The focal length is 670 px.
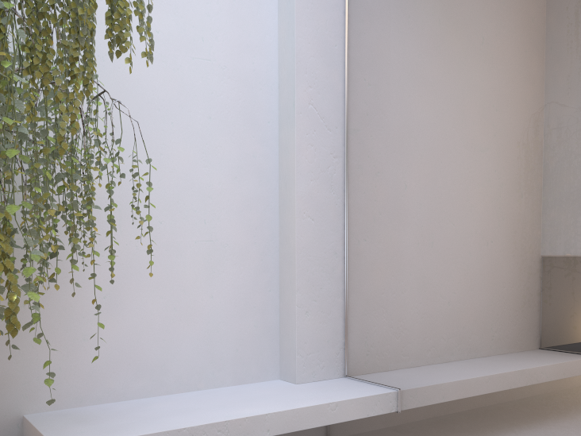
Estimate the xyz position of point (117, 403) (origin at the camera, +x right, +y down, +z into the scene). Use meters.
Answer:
(-0.76, 0.85, 3.26)

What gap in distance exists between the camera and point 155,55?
3.47 m

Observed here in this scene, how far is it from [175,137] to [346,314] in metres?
1.22

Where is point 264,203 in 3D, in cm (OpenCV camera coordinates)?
(-13, -7, 368)

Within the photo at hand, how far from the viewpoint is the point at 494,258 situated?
264 centimetres

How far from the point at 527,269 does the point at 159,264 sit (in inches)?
69.9

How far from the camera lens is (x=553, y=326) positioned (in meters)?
2.33

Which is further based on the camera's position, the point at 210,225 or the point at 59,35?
the point at 210,225

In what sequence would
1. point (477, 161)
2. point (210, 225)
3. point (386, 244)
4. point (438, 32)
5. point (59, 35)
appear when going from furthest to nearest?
point (210, 225)
point (386, 244)
point (438, 32)
point (477, 161)
point (59, 35)

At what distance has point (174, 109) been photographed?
11.5ft

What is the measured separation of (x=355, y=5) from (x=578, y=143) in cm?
173

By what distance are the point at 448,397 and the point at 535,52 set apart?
4.91 feet

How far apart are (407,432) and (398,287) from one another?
0.71 meters

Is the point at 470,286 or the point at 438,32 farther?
the point at 438,32

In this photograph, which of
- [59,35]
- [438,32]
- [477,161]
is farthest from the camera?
[438,32]

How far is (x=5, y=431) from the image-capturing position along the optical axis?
3.10 meters

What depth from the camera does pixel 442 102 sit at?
9.79 feet

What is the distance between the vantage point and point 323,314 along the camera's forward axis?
359cm

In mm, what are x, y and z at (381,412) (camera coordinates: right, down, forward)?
(427, 928, 3137)

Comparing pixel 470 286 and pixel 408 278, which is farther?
pixel 408 278

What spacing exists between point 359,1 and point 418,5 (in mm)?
517

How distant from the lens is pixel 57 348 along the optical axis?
321cm

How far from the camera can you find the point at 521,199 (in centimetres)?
252
